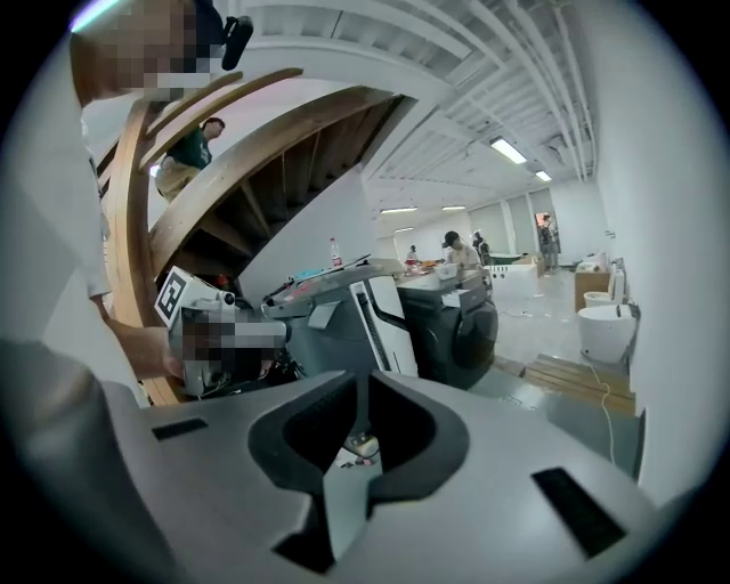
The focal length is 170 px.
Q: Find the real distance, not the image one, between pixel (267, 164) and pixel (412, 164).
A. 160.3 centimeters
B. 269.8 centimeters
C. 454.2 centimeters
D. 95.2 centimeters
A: B
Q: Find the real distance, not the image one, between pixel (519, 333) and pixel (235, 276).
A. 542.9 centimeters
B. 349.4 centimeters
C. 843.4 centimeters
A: B
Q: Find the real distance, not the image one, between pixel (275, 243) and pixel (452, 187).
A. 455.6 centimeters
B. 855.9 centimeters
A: A
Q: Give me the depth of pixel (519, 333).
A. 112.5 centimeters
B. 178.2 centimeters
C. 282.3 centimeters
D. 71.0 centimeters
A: B
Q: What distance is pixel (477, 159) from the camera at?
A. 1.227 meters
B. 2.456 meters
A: B
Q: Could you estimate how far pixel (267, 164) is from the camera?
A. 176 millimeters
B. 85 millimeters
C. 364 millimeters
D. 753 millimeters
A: D
